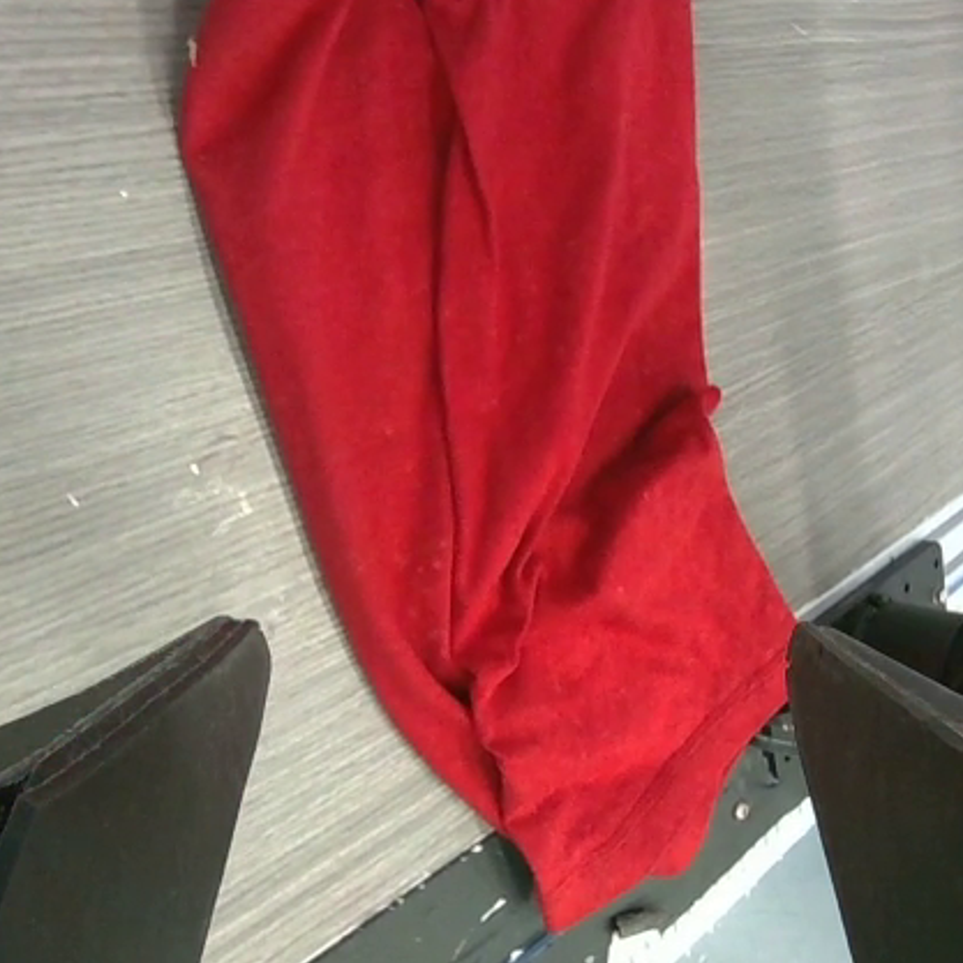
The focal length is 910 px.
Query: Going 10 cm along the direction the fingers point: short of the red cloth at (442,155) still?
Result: Yep.
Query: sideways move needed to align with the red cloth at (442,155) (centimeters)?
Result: left by 3.0
